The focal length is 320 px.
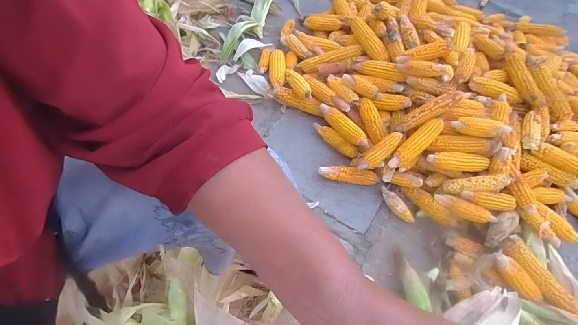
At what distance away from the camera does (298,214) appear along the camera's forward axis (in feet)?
0.725

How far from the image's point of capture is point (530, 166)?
2.924ft

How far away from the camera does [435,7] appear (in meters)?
1.324

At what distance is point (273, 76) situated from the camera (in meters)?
0.960

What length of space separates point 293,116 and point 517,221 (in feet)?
2.152

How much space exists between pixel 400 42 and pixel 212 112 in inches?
33.35

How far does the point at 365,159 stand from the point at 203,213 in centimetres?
62.8

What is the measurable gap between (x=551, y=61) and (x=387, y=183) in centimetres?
75.1

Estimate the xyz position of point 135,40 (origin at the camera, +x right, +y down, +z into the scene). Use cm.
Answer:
(-9.8, -7.8, 20.0)

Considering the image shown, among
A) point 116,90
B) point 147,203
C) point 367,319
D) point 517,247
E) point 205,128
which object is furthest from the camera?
point 517,247

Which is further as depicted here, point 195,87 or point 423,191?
point 423,191

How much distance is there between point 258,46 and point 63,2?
924mm

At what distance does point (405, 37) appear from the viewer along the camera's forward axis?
3.067 feet

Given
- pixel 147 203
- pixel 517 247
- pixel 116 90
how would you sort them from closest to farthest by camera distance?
pixel 116 90 < pixel 147 203 < pixel 517 247

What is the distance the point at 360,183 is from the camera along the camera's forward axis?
0.850 m

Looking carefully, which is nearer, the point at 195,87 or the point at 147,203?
the point at 195,87

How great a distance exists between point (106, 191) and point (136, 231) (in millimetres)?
51

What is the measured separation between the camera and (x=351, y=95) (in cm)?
89.8

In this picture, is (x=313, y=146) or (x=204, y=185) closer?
(x=204, y=185)

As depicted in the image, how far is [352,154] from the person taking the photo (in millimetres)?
883

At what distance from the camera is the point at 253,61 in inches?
39.53

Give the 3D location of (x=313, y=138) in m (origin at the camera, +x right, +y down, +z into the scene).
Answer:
(0.071, -0.070, 0.920)

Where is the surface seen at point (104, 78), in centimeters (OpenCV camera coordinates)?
(-11.3, -5.2, 19.3)
